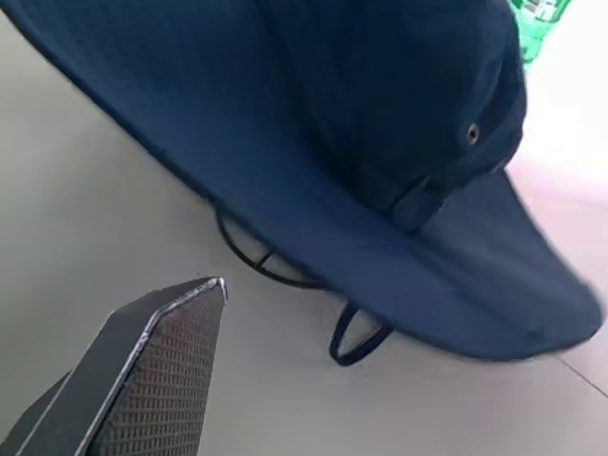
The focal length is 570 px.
What depth does the camera see point x=193, y=329 at?
(A) 24.9 cm
(B) 8.7 cm
(C) 5.2 cm
(D) 14.8 cm
Answer: (B)
What depth does the camera see point x=177, y=335 at?
(A) 17.6 cm
(B) 8.1 cm
Answer: (B)
What depth does the camera see point x=135, y=362 at?
(A) 2.9 cm
(B) 10.6 cm
(C) 6.9 cm
(D) 4.4 cm
Answer: (C)
What depth does the camera see point x=180, y=455 at?
(A) 7.9 cm
(B) 2.4 cm
(C) 5.3 cm
(D) 3.5 cm
Answer: (A)
What depth does the camera see point x=471, y=112 at?
(A) 27.2 cm
(B) 14.3 cm
(C) 51.4 cm
(D) 97.5 cm
Answer: (A)
